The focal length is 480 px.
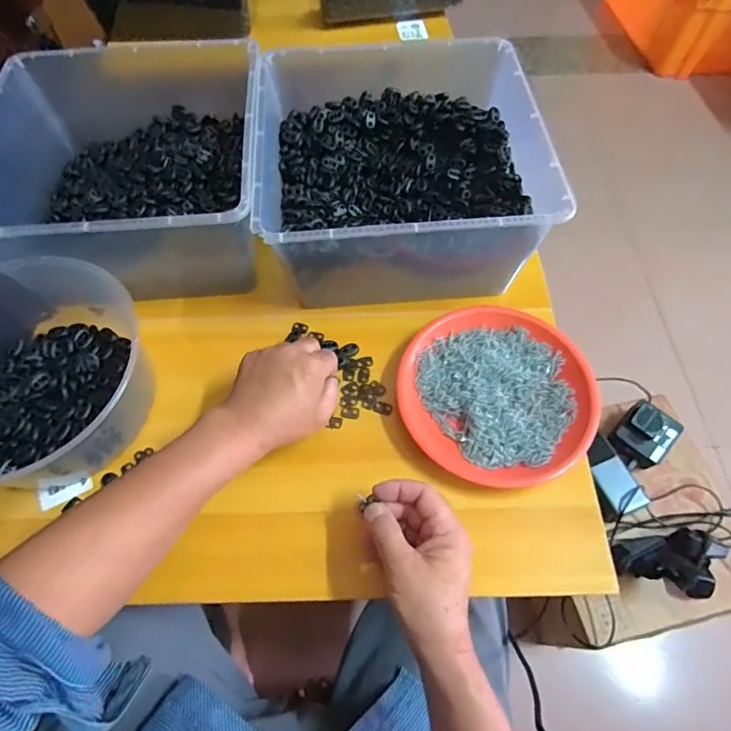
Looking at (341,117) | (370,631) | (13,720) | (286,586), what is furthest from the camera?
(341,117)

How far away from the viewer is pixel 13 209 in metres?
0.545

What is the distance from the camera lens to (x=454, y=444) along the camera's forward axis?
47.8cm

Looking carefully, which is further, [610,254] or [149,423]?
[610,254]

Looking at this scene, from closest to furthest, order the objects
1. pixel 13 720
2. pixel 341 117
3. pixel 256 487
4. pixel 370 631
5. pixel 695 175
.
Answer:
1. pixel 13 720
2. pixel 256 487
3. pixel 370 631
4. pixel 341 117
5. pixel 695 175

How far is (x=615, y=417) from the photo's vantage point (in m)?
0.793

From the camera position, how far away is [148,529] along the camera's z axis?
353 millimetres

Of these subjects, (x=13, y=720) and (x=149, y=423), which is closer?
(x=13, y=720)

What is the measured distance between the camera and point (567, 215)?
0.441 metres

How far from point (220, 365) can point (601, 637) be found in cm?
60.1

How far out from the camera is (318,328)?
0.552 metres

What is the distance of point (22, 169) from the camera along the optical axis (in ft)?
1.810

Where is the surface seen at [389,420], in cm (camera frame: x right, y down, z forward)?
(2.5, 5.6, 49.8)

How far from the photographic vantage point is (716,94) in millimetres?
1732

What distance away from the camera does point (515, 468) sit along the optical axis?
459 millimetres

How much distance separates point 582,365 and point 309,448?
293 millimetres

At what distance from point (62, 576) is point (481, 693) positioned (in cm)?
29.6

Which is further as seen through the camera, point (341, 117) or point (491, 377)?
point (341, 117)

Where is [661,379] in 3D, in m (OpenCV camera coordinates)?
(0.658, 0.031, 1.073)

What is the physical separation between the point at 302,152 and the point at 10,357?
39.4cm

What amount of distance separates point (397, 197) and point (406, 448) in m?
0.313

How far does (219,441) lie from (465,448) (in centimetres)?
23.2

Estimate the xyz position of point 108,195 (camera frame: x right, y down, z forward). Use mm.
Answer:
(-305, -202, 574)
